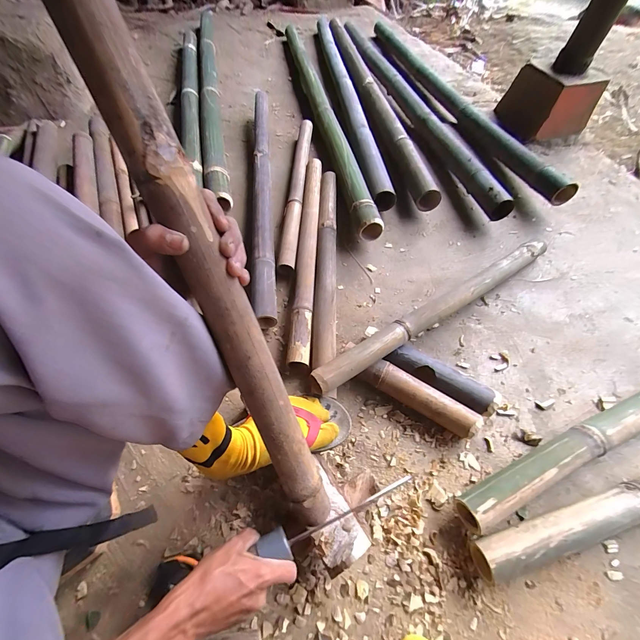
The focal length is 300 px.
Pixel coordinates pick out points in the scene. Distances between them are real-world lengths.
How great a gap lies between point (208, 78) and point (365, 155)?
0.811 metres

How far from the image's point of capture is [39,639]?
28.0cm

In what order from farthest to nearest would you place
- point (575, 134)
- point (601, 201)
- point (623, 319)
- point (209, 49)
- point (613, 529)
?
point (209, 49) > point (575, 134) > point (601, 201) > point (623, 319) > point (613, 529)

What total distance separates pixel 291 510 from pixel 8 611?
33.3 cm

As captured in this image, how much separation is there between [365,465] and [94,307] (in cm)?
50.0

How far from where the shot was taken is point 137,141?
0.228m

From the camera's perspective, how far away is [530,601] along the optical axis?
0.445m

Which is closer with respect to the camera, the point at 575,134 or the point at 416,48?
the point at 575,134

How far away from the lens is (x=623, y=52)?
1261 mm

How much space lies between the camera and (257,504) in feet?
1.647

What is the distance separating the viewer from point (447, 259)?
766 millimetres

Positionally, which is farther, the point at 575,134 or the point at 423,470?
the point at 575,134

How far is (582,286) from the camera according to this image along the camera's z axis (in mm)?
715

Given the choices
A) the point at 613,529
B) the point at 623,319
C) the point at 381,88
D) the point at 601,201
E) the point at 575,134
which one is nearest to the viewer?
the point at 613,529

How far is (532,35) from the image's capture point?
1.290m

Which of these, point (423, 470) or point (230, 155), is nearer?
point (423, 470)

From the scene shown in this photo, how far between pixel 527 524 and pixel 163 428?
21.18 inches

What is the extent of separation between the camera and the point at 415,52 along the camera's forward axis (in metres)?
1.452

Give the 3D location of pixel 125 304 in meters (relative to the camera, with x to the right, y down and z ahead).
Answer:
(-0.122, -0.010, 0.190)

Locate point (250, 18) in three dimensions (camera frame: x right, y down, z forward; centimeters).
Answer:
(-45.3, -195.2, 196.2)

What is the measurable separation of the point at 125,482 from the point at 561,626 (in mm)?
695

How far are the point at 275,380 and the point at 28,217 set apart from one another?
0.234 metres

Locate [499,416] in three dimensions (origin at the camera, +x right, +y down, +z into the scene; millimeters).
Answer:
(342, 185, 578)
